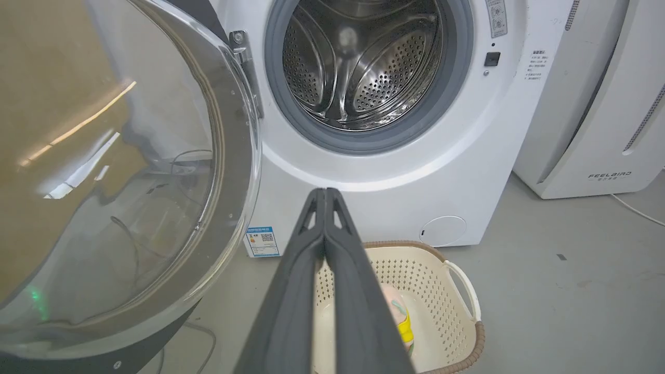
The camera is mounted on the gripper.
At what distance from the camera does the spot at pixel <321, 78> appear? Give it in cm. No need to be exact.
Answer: 78
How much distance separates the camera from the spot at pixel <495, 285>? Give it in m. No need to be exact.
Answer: 0.59
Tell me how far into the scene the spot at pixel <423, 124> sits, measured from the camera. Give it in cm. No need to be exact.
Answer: 47
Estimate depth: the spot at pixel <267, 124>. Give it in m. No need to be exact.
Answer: 0.47
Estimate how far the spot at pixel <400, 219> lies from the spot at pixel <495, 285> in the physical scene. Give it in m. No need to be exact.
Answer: 0.28
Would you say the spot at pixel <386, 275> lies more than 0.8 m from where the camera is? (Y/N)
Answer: N.
